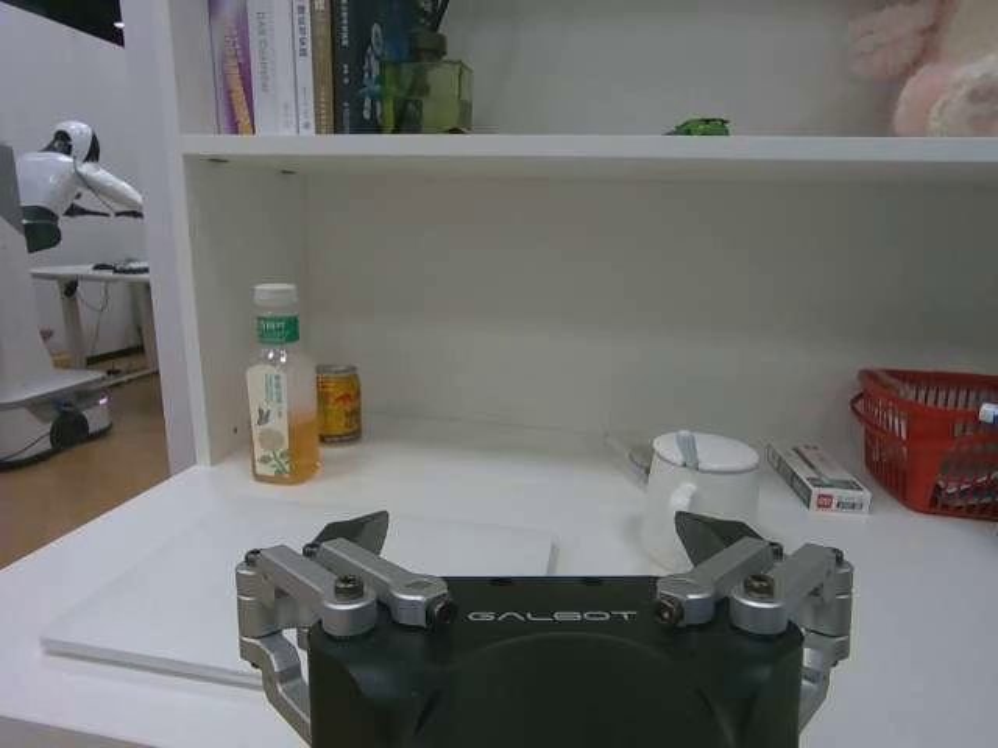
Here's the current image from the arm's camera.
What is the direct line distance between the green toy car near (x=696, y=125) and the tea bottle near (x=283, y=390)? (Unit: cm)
46.1

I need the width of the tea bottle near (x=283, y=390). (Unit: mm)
67

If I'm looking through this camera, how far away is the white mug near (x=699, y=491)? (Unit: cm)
46.6

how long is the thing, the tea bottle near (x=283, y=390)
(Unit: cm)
20.4

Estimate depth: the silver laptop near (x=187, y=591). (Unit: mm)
427

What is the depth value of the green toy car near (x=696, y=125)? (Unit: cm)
55.1

